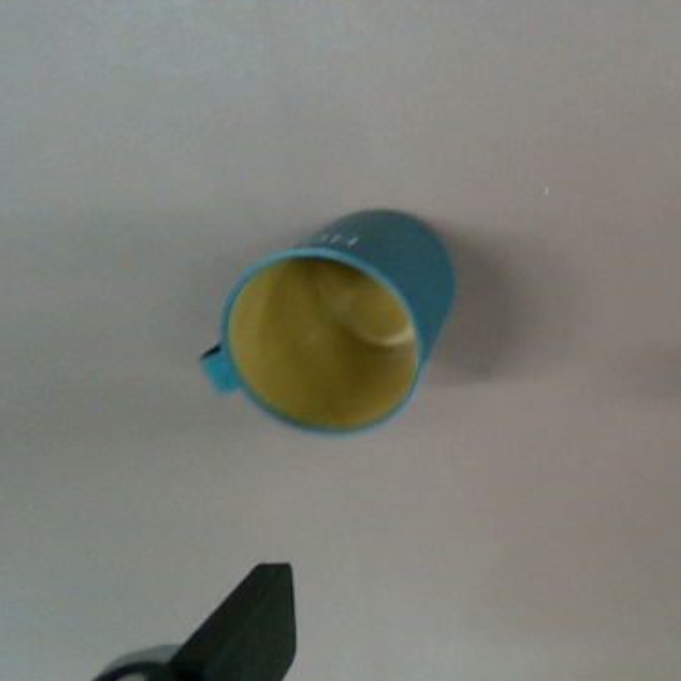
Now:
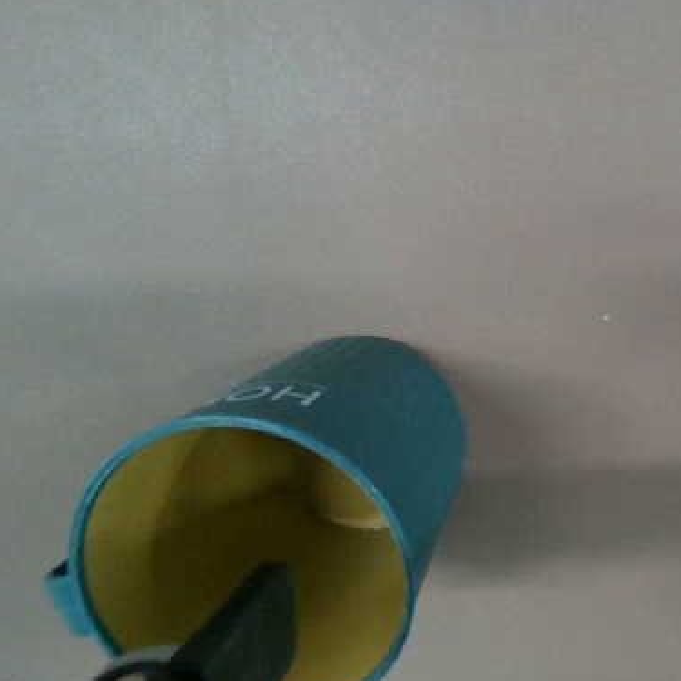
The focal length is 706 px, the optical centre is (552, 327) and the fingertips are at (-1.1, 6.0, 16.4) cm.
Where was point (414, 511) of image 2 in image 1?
[423, 314]
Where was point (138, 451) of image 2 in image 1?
[256, 272]
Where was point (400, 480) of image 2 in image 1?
[417, 295]
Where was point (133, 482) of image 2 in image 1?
[251, 296]
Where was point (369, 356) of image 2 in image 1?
[386, 222]
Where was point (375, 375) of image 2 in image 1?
[391, 232]
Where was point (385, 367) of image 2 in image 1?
[398, 228]
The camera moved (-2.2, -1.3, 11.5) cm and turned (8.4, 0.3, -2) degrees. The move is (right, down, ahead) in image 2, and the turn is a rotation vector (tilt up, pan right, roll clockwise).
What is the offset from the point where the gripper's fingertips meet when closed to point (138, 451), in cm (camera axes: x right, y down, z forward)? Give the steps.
Same point in image 1: (256, 272)
Lens distortion: small
With the camera's turn undone = (256, 272) rotated by (-8.4, -0.3, 2) degrees = (252, 365)
Parallax in x = 252 − 138 = 114 px
Pixels from centre = 252 − 552 = -300 px
Depth = (focal length × move right − pixels from centre × move ahead) ÷ parallax = (706 × (-2.2) − (-300) × 11.5) ÷ 114 = (-1553.2 − (-3450)) ÷ 114 = 1896.8 ÷ 114 = 16.6 cm
Right of the camera = (x − centre x) × depth ÷ focal length = (138 − 552) × 16.6 ÷ 706 = -9.7 cm
Down from the camera = (y − centre y) × depth ÷ focal length = (451 − 327) × 16.6 ÷ 706 = 2.9 cm
From the fingertips = (right, down, depth) − fingertips = (-9.7, 2.9, 16.6) − (-1.1, 6.0, 16.4) = (-8.6, -3.1, 0.2) cm
Between the fingers? no
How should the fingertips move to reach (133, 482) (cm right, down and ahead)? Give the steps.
Same point in image 1: (251, 296)
Lens distortion: small
With the camera's turn undone = (251, 296) rotated by (-8.4, -0.3, 2) degrees = (245, 389)
Parallax in x = 245 − 133 = 112 px
Pixels from centre = 245 − 552 = -307 px
Depth = (focal length × move right − pixels from centre × move ahead) ÷ parallax = (706 × (-2.2) − (-307) × 11.5) ÷ 112 = (-1553.2 − (-3530.5)) ÷ 112 = 1977.3 ÷ 112 = 17.7 cm
Right of the camera ≈ -10.7 cm
Down from the camera ≈ 3.9 cm
From the fingertips = (right, down, depth) − fingertips = (-10.7, 3.9, 17.7) − (-1.1, 6.0, 16.4) = (-9.6, -2.1, 1.3) cm
Between the fingers? no
